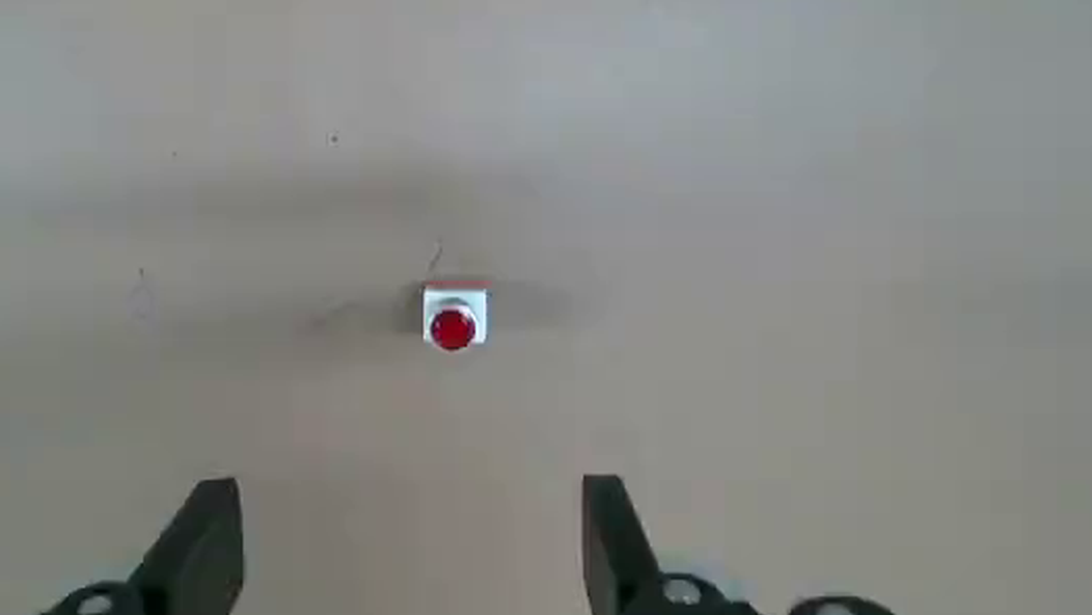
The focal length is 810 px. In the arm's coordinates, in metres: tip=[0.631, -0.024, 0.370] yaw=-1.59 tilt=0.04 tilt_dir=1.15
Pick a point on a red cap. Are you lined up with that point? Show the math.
Red cap: at (453, 323)
Going straight down, the gripper lands at: (471, 245)
Offset right in the picture: about -0.008 m
Offset up in the picture: about -0.033 m
Picture right, in the arm's axes = (cos(yaw), sin(yaw)) = (cos(-1.59), sin(-1.59)) = (-0.019, -1.000)
Picture up, in the arm's axes = (-sin(yaw), cos(yaw)) = (1.000, -0.019)
Move = offset right * picture right + offset up * picture up = -0.008 * (-0.019, -1.000) + (-0.033) * (1.000, -0.019) = (-0.033, 0.009) m
New position = tip + move = (0.631, -0.024) + (-0.033, 0.009) = (0.598, -0.015) m
Distance to move = sqrt((-0.033)^2 + 0.009^2) = 0.034 m
Lined up (within 0.02 m)? 0.034 >= 0.02, so no
